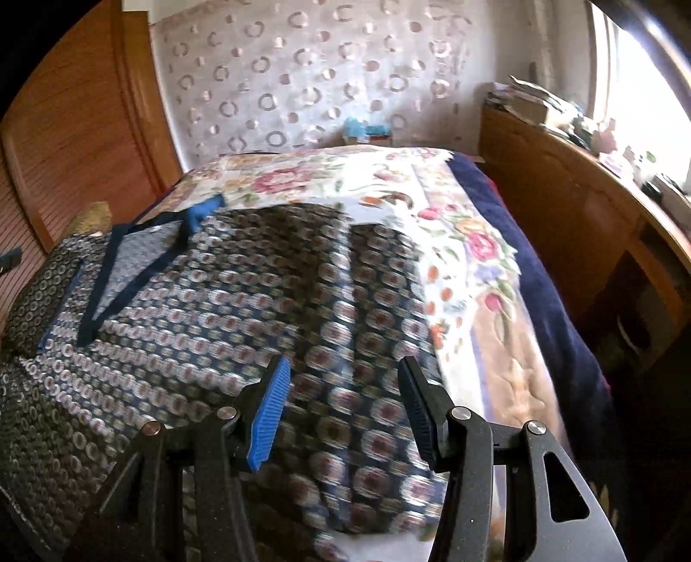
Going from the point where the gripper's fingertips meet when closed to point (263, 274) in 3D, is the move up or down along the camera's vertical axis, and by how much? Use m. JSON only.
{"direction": "up", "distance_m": 0.055}

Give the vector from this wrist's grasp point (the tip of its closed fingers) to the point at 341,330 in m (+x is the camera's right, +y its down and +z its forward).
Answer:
(-0.002, -0.016, 0.037)

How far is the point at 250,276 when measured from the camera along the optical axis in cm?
21.3

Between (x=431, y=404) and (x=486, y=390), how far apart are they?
0.397 m

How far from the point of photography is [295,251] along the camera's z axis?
22.1 cm

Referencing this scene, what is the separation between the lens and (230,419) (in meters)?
0.070

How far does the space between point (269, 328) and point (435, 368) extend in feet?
0.365

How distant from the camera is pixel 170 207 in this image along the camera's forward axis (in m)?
0.890

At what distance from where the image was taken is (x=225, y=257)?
0.768 feet

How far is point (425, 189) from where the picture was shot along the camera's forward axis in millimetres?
852

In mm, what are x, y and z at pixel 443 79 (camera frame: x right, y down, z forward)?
(683, -1491, 1286)

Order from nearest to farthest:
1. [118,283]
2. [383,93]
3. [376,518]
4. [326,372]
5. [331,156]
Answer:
[376,518] → [326,372] → [118,283] → [331,156] → [383,93]

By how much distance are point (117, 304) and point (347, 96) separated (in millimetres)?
1915

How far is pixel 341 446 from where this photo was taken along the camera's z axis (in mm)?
121

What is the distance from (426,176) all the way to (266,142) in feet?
4.638

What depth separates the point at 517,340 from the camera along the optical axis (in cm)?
44.2

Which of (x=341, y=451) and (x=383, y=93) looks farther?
(x=383, y=93)

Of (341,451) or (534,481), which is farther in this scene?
(341,451)

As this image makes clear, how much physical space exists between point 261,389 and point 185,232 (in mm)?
254

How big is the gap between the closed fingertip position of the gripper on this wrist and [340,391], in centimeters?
2.0

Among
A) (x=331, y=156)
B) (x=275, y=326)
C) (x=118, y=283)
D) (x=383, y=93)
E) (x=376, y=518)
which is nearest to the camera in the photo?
(x=376, y=518)

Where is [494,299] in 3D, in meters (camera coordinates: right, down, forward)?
(0.322, 0.006, 0.510)

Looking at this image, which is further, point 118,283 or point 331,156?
point 331,156

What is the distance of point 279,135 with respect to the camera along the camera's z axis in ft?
5.587

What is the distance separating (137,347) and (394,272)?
8.72 inches

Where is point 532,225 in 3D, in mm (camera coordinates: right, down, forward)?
(1026, -391, 1154)

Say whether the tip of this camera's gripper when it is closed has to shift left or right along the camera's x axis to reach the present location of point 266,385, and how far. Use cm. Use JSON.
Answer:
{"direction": "left", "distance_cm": 2.9}
